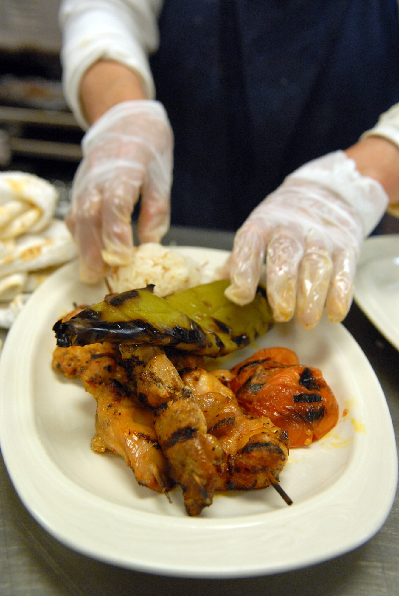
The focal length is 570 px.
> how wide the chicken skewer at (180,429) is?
2.8 cm
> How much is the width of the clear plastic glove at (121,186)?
8.8 cm
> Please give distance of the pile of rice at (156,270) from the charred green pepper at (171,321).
11.7 cm
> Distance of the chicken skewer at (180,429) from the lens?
32.0 cm
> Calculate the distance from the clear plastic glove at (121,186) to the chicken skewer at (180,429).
24.4 cm
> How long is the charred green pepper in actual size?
14.2 cm
